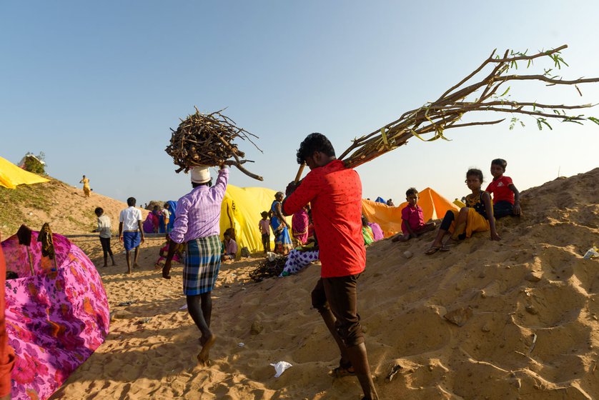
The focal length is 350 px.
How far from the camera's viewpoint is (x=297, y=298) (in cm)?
475

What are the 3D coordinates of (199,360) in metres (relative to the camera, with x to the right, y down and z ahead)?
(-0.96, 1.55, 3.35)

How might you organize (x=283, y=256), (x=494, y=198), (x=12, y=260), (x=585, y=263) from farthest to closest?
(x=283, y=256)
(x=494, y=198)
(x=12, y=260)
(x=585, y=263)

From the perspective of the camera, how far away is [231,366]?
335cm

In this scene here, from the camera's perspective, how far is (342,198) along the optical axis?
249 cm

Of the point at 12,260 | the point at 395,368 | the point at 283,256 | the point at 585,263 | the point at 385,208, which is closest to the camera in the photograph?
the point at 395,368

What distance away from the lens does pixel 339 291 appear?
2.45 metres

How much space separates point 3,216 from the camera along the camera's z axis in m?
15.9

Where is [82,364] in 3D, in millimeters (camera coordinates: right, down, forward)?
(-2192, 1665, 3510)

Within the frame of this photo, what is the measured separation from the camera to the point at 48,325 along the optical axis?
11.0 ft

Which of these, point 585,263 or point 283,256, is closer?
point 585,263

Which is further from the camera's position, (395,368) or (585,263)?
(585,263)

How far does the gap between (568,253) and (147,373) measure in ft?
13.8

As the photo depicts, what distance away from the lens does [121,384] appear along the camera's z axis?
10.4ft

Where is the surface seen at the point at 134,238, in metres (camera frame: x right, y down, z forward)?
(-4.26, 0.98, 8.95)

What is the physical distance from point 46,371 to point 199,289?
1429 mm

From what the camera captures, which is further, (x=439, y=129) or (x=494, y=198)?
(x=494, y=198)

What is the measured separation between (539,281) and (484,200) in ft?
4.45

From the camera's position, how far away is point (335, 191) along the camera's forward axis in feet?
8.09

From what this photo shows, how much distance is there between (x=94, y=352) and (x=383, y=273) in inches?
137

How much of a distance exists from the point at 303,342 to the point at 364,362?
1.22 m

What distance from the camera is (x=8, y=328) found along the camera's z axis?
2.93 m

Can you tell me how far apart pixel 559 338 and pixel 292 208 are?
2.14m
